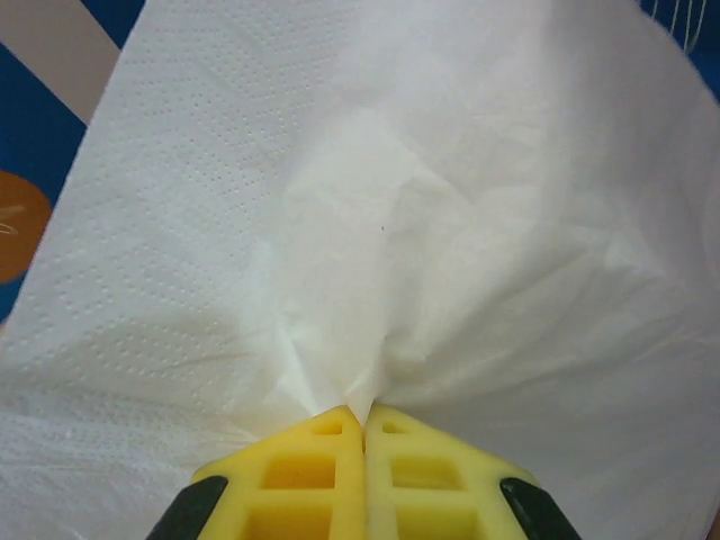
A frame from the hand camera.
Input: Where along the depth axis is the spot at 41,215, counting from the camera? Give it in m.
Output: The spot at 41,215 sits about 0.617 metres away.
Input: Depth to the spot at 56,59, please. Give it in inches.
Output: 22.3 inches or so.
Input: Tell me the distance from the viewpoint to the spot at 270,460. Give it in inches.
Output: About 2.7 inches.
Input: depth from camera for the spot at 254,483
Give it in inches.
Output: It's 2.5 inches away.
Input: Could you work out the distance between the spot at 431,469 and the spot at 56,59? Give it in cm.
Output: Estimated: 70.5 centimetres.
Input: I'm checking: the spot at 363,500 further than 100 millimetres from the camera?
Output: nope
